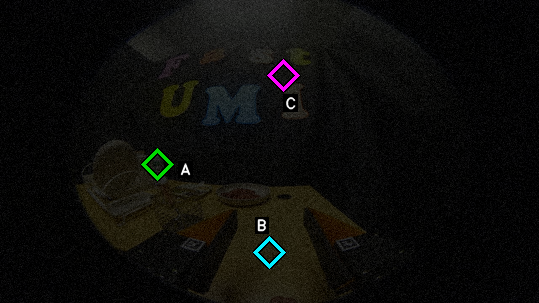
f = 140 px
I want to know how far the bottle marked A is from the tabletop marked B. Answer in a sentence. The distance from the bottle marked A to the tabletop marked B is 0.573 m.
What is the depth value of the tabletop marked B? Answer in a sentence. The tabletop marked B is at a depth of 0.178 m.
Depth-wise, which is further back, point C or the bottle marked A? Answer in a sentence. Ranking point C and the bottle marked A by depth, the farther comes out as point C.
